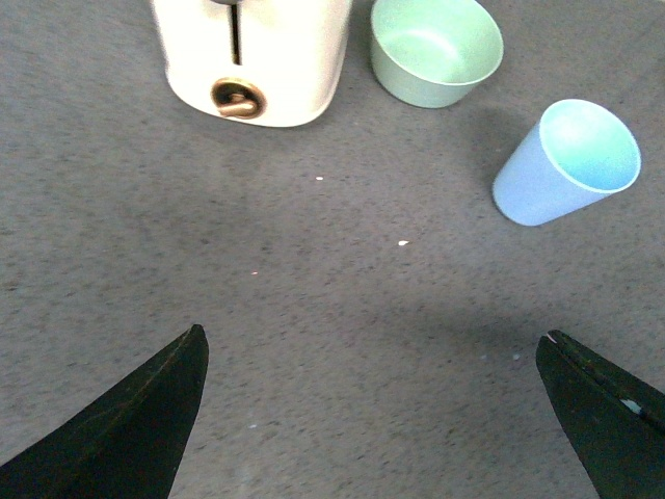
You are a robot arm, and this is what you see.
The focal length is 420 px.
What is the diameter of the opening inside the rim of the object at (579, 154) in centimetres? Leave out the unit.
7
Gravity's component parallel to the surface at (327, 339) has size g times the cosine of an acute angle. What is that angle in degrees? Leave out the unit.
90
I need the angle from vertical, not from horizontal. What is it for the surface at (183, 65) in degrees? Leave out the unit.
1
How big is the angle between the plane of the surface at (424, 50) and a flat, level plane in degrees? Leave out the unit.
5
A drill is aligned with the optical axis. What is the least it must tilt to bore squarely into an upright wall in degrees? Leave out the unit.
66
